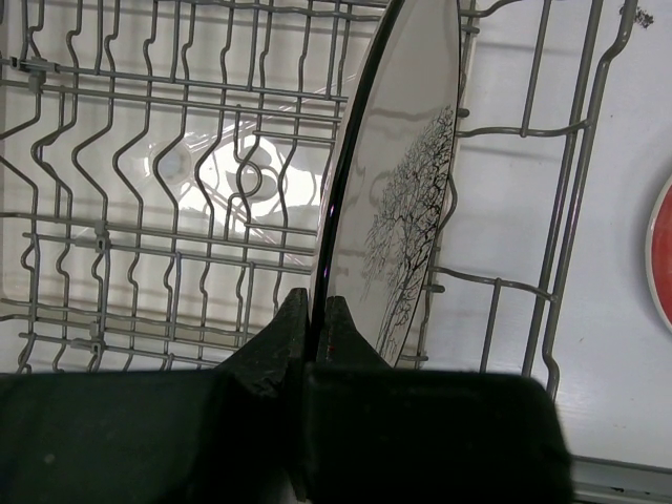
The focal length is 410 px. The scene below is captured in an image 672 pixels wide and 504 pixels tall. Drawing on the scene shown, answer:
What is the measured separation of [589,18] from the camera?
333 mm

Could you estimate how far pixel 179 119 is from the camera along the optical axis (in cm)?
32.1

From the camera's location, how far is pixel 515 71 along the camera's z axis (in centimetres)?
34.3

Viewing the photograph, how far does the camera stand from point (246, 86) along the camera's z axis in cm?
31.5

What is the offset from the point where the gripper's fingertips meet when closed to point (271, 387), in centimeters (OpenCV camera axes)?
(-0.4, 0.4, -8.5)

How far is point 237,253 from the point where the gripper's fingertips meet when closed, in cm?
20.4

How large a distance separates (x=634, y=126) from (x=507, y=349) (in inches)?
8.56

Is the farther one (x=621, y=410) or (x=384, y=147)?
(x=621, y=410)

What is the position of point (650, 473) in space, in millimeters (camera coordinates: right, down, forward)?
(291, 201, 379)

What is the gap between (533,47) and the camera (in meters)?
0.340

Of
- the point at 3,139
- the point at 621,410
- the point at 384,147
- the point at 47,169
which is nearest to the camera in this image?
the point at 384,147

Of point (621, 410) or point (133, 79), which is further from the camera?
point (621, 410)

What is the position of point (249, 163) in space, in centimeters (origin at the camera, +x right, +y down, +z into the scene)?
(-6.9, -7.3, 32.6)

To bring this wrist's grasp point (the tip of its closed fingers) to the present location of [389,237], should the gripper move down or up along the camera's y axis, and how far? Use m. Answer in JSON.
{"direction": "up", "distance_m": 0.024}

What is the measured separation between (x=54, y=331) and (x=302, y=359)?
34.3 centimetres

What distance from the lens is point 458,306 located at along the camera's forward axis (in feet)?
1.208

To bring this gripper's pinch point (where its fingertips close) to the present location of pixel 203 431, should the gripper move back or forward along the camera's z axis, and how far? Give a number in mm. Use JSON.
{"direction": "back", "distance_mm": 111}

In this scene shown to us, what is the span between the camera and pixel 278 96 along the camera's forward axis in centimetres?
31.9

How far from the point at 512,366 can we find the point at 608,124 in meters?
0.225

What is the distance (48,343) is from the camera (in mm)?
347

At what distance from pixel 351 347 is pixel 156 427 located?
64 millimetres

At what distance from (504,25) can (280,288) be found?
287 millimetres

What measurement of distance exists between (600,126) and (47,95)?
1.474 ft

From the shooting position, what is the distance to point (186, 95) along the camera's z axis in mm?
317

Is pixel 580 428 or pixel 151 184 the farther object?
pixel 580 428

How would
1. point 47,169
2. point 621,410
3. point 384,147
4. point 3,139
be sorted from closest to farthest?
point 384,147 → point 47,169 → point 3,139 → point 621,410

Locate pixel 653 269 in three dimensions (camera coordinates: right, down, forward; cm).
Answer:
(25.9, 1.1, 33.3)
